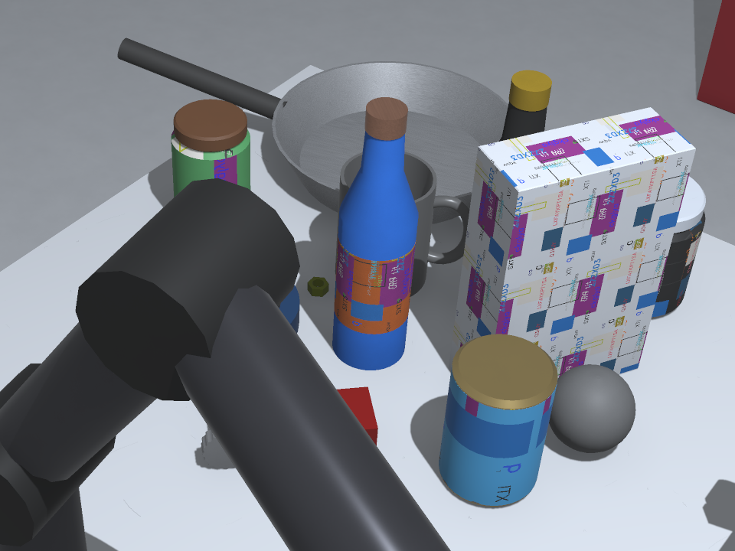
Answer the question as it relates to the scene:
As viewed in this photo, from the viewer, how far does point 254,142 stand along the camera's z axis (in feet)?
4.24

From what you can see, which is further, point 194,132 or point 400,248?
point 194,132

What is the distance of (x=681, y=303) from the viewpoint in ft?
3.75

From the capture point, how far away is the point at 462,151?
4.245 feet

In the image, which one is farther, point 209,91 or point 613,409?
point 209,91

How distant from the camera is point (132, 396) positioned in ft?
1.98

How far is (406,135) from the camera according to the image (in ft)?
4.30

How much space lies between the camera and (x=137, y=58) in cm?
127.9

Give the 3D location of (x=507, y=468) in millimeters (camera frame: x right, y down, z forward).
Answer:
(99, 137, 926)

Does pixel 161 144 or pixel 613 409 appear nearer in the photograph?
pixel 613 409

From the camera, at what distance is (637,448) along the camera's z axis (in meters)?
1.01

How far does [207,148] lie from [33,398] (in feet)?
1.63

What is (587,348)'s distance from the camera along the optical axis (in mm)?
1029

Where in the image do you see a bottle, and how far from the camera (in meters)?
(376, 246), 0.975 meters

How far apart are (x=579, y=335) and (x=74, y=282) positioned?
0.43 meters

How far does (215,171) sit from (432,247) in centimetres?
20.8

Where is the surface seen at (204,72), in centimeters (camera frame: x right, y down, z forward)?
(-15.9, -19.8, 127.5)

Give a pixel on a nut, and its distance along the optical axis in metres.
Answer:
(318, 286), 1.133 metres

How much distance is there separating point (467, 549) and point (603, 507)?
11.1 cm
